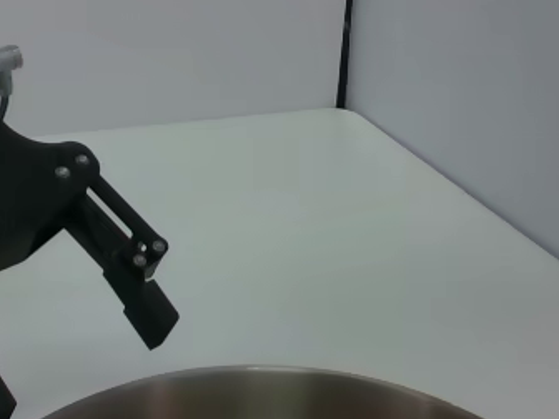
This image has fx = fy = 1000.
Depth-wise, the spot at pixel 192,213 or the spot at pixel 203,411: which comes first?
the spot at pixel 203,411
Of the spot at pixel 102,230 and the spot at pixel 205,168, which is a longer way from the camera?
the spot at pixel 205,168
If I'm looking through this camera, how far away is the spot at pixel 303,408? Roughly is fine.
40 cm
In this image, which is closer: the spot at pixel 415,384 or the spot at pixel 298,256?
the spot at pixel 415,384
